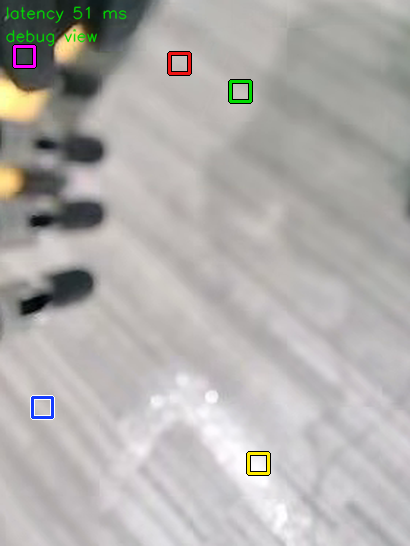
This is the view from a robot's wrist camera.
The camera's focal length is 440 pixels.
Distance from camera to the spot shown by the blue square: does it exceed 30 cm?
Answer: yes
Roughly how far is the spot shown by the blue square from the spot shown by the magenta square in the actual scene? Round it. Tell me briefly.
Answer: Around 75 cm.
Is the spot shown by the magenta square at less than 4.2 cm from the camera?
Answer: no
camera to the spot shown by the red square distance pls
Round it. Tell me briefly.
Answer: Roughly 57 cm.
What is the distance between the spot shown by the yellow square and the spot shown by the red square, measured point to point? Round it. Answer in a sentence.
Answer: I get 54 cm.
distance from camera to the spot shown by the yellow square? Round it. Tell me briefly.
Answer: Around 63 cm.
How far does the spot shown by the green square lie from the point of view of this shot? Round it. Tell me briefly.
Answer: About 55 cm from the camera.
